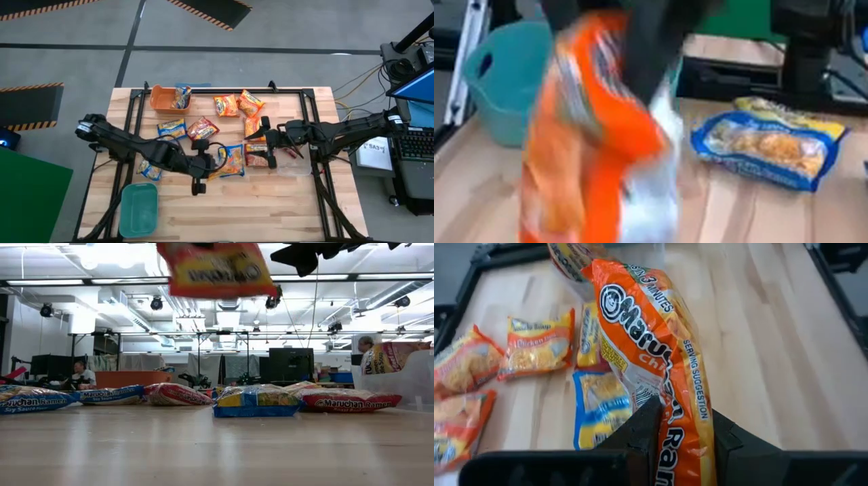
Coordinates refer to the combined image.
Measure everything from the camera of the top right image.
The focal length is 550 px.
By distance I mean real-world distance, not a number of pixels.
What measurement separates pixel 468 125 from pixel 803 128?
0.352 metres

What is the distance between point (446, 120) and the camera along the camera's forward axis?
635mm

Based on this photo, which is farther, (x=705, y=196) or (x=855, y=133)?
(x=855, y=133)

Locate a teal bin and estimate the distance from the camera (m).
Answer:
(514, 67), 0.650 m

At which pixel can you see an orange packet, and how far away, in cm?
(571, 170), 18.6 cm

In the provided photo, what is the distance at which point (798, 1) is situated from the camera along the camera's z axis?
56.7cm

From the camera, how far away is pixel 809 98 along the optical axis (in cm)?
63.7

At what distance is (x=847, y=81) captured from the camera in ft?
2.121

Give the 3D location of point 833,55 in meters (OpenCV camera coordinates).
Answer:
(0.228, -0.083, 0.673)

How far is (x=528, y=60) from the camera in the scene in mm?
660

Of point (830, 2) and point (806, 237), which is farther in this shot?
point (830, 2)

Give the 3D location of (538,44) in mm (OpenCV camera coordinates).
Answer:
(-119, -83, 655)

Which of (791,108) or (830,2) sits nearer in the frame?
(830,2)

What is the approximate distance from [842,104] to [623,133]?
1.644ft

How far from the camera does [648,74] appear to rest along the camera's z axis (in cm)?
21.5

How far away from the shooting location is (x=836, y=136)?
55.2cm

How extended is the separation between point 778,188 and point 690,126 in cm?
13.8

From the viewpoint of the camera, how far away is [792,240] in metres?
0.460

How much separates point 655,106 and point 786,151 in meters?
0.336
